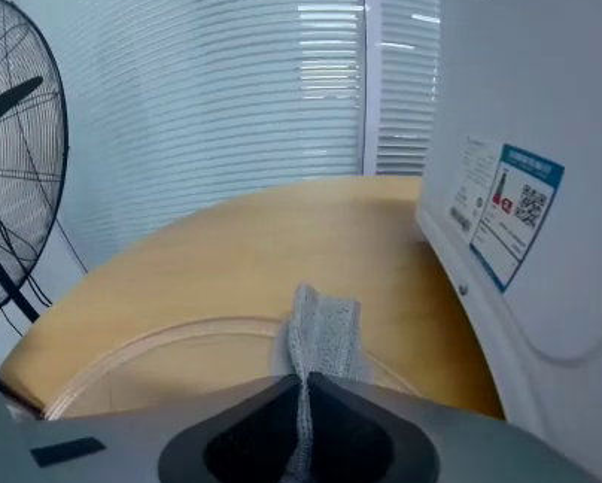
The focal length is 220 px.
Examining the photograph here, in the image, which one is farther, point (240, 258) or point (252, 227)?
point (252, 227)

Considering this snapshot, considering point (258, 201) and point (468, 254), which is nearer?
point (468, 254)

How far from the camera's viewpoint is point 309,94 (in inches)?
18.73

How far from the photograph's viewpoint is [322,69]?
1.458ft

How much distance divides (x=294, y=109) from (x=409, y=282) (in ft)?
1.57

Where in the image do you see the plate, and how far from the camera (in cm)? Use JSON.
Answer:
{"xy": [146, 348], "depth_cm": 13.1}

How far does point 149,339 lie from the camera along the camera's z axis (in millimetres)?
137

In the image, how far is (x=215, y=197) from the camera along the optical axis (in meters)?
0.60

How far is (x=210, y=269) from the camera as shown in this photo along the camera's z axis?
215mm

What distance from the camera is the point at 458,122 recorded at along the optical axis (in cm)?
14.2

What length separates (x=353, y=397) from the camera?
0.07 m

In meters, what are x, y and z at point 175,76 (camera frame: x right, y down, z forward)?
(-0.296, -0.398, 0.440)

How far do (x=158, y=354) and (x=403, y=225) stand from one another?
11.07 inches

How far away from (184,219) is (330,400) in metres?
0.33

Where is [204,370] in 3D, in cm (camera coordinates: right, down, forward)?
(-5.9, 7.8, 11.8)

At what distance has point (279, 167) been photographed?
1.851 feet

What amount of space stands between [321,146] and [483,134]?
46.1 centimetres

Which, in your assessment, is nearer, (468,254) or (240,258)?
(468,254)

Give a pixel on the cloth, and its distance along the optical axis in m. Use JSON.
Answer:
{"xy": [322, 325], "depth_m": 0.121}
